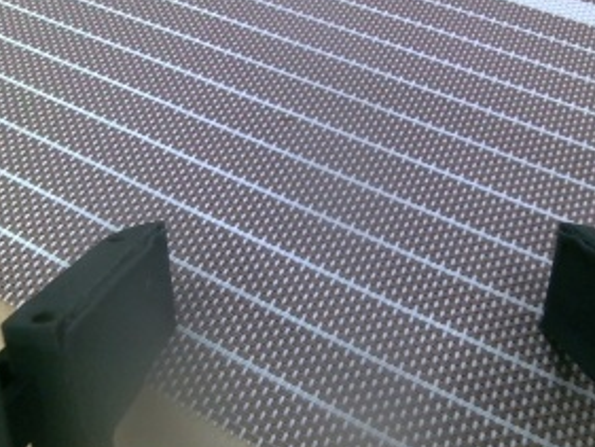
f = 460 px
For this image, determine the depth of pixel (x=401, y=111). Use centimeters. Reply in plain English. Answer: That's 12.7 cm.
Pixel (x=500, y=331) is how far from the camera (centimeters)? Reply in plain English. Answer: Approximately 9.8 cm.
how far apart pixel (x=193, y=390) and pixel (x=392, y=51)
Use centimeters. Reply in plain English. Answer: 10.9 cm
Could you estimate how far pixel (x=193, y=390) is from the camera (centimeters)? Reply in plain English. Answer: 9.6 cm, roughly.
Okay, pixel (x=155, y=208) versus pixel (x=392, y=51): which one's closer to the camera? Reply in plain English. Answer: Pixel (x=155, y=208) is in front.
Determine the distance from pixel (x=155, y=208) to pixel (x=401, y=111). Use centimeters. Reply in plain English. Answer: They're about 7.1 cm apart.
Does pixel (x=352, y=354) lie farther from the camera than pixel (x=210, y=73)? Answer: no
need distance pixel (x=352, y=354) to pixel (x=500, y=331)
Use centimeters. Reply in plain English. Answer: My estimate is 3.3 cm.
